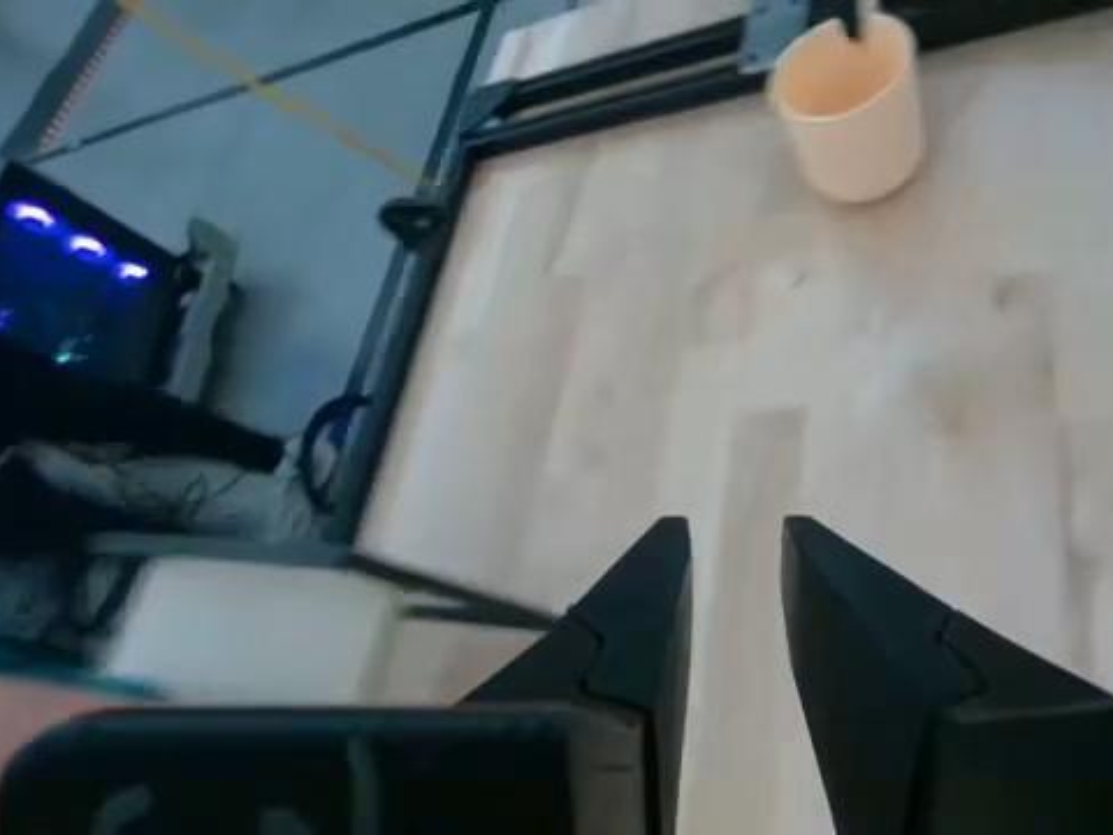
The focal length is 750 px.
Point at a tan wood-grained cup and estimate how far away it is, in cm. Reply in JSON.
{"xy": [845, 84], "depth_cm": 49.7}
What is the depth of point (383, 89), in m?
2.680
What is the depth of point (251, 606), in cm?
38.7
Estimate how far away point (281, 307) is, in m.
2.349
